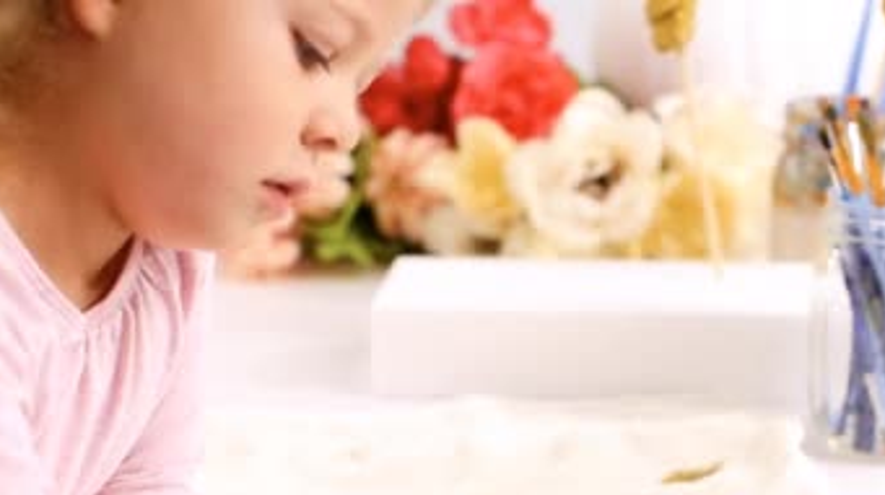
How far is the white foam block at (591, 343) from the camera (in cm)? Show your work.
Edges: (370, 326), (808, 337)
Real size ≈ 24.0 cm
Size in pixels = √((808 - 370)² + (337 - 326)²) = 438 px
Focal length ≈ 1960 px
Distance = focal length × real size / size in pixels = 1960 × 24.0 / 438 = 107.4 cm
